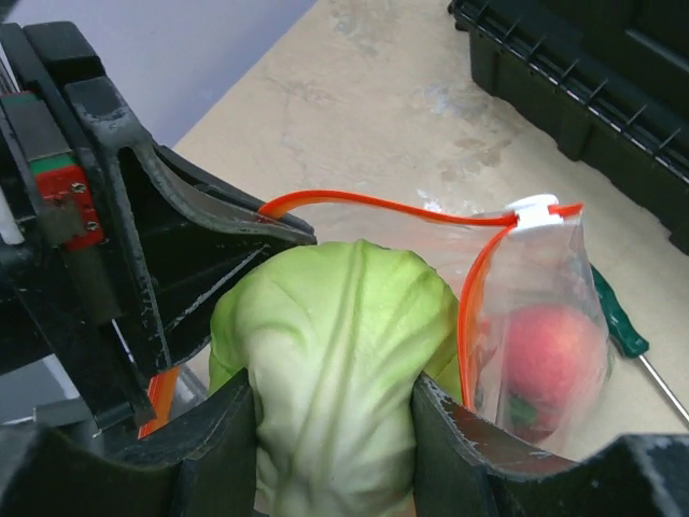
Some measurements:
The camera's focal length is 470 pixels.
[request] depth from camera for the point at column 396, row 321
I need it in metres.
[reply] About 0.124 metres.
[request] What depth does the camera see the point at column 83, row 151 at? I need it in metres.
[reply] Its depth is about 0.087 metres.
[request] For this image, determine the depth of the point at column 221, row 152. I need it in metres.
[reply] Its depth is about 0.515 metres.
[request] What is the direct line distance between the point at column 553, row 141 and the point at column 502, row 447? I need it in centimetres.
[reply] Roughly 41.1 centimetres in a straight line.
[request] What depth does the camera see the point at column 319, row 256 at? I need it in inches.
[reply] I'd estimate 5.3 inches.
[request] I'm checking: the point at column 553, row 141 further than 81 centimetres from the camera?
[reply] No.
